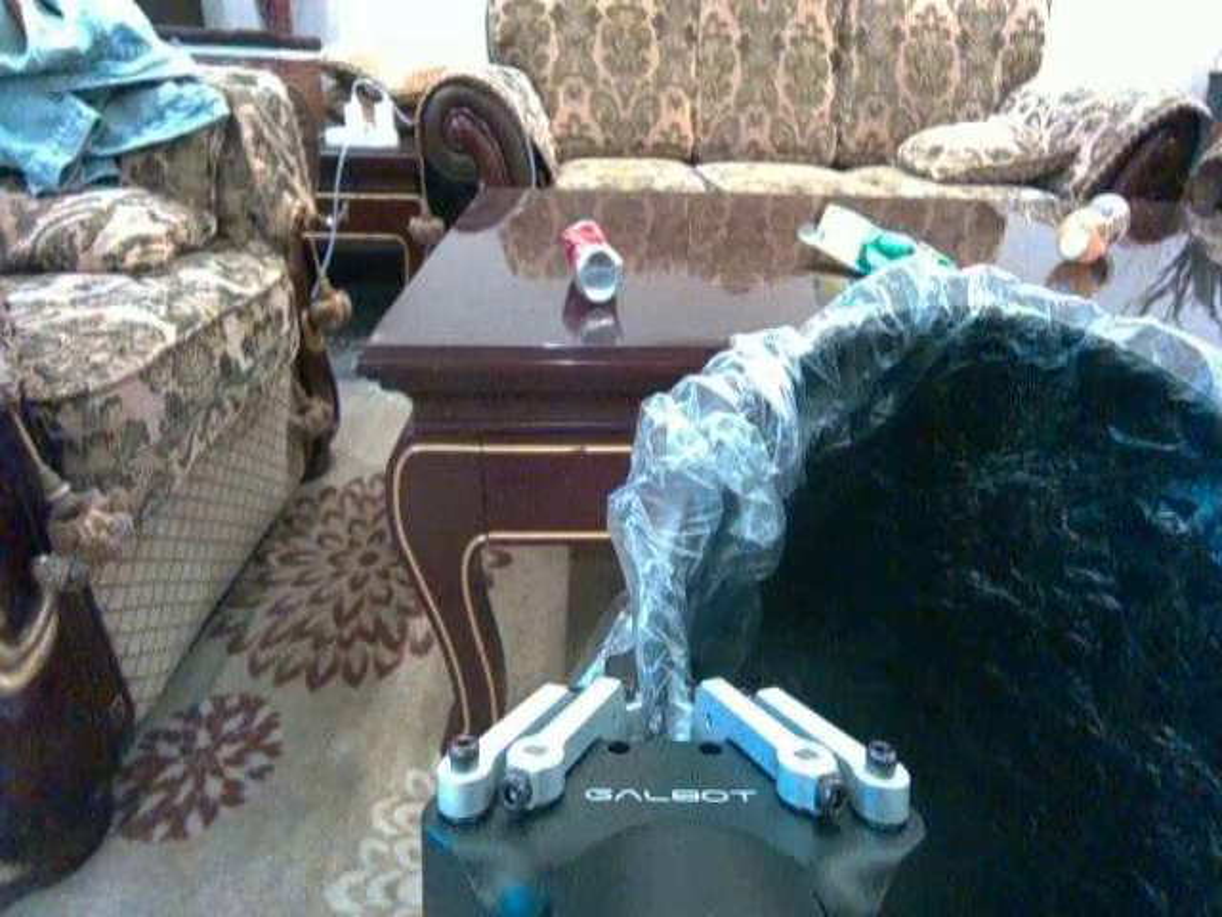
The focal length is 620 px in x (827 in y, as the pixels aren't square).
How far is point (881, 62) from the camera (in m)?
2.27
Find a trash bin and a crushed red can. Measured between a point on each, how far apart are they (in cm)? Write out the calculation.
Trash bin: at (927, 511), depth ≈ 25.5 cm
Crushed red can: at (596, 266), depth ≈ 76.2 cm
Gap in the image plane ≈ 24.8 cm
Depth gap = 76.2 − 25.5 = 50.7 cm
Total distance = √(gap in the image plane² + depth gap²) = √(24.8² + 50.7²) = 56.4 cm
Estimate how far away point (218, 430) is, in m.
0.99
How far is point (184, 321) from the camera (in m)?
0.93
